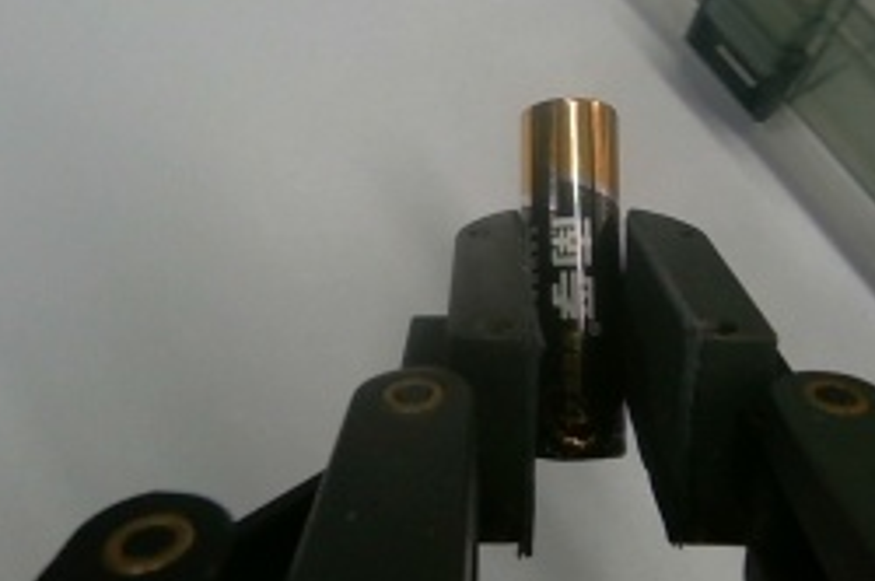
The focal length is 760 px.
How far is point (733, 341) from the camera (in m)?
0.07
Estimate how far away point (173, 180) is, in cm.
17.8
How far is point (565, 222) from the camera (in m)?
0.10
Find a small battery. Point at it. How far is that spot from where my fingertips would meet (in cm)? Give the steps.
Where the fingertips would meet: at (562, 288), depth ≈ 11.2 cm
Small battery: at (572, 222), depth ≈ 9.5 cm
Forward = object depth - fingertip depth = 9.5 - 11.2 = -1.7 cm
Right of the fingertips ≈ 0.0 cm
Down from the fingertips ≈ -0.9 cm
Distance = sqrt(forward^2 + right^2 + down^2) = sqrt((-1.7)^2 + 0.0^2 + (-0.9)^2) = 1.9 cm
